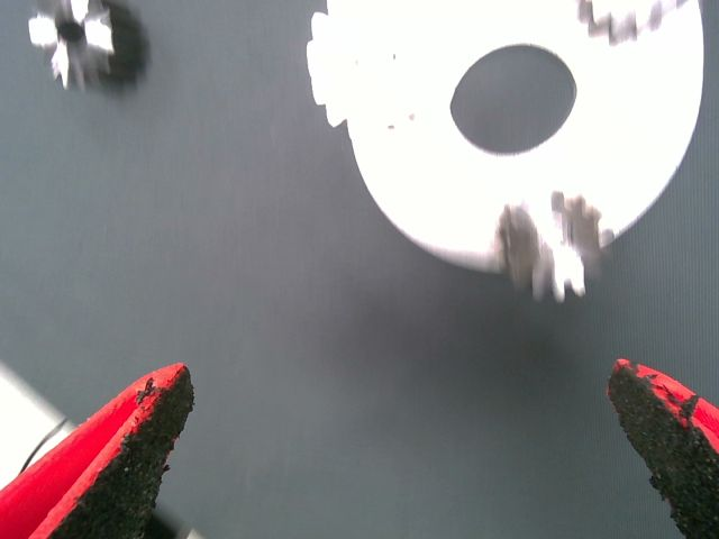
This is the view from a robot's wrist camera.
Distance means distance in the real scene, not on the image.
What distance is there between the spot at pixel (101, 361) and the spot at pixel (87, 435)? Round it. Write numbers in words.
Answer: nineteen centimetres
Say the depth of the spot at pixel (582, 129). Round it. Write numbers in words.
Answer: seventeen centimetres
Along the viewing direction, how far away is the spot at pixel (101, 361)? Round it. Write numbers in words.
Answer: twenty-three centimetres
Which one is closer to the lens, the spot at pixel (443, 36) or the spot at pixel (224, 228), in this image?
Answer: the spot at pixel (443, 36)
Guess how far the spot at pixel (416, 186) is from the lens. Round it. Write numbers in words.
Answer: nineteen centimetres
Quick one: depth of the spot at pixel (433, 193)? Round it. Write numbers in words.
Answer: nineteen centimetres
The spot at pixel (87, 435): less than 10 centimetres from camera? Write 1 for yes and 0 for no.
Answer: 1
